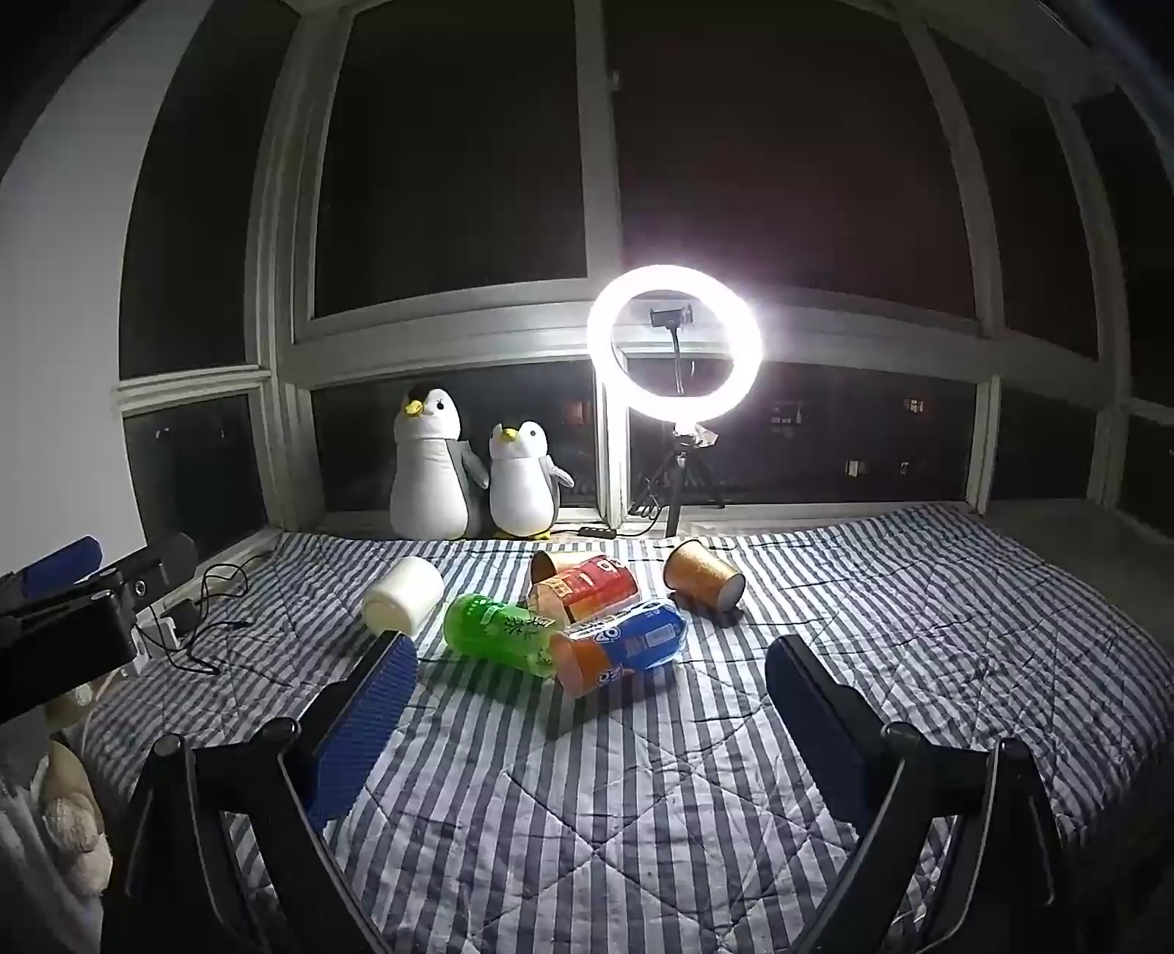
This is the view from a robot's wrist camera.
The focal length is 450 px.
<question>If the photo were cut along a vertical line running between the brown cup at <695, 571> and the green bottle at <483, 627>, which piece would hold the brown cup, the right or left one?</question>
<answer>Right.</answer>
<question>In a horizontally flipped copy of this photo, is the brown cup to the right or left of the green bottle at <483, 627>?</question>
<answer>Left.</answer>
